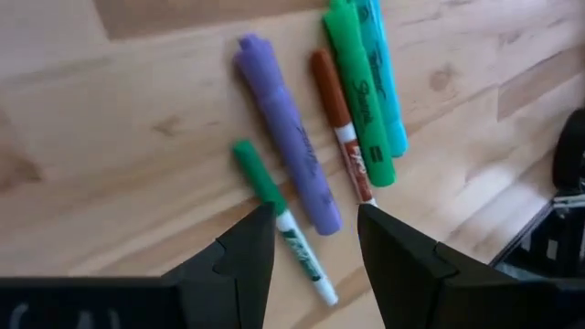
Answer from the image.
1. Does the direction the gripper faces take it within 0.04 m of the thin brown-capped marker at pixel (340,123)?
Yes
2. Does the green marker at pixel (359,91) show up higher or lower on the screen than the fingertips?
Higher
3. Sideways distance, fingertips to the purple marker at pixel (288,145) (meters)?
Left 0.014 m
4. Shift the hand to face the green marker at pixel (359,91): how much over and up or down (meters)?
Right 0.028 m and up 0.038 m
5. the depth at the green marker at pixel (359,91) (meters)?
0.175 m
